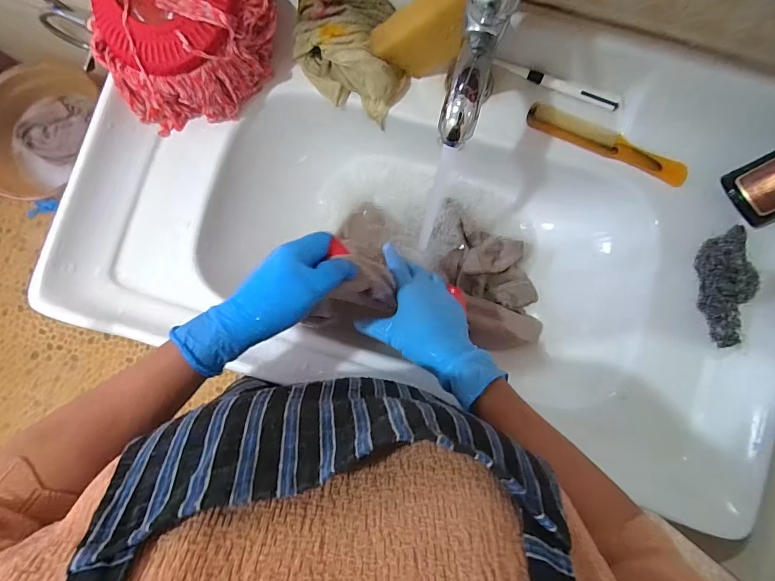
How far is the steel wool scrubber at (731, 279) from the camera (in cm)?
45.8
